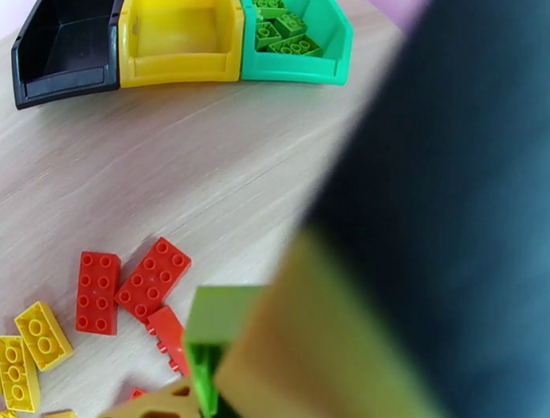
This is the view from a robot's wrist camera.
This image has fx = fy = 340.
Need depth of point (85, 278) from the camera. It's 22.1 cm away.
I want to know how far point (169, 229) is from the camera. I'd say 27.1 cm.
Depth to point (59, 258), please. Approximately 23.7 cm.
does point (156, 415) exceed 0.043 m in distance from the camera yep
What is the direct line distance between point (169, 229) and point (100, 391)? ~15.2 cm
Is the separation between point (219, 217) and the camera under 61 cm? yep
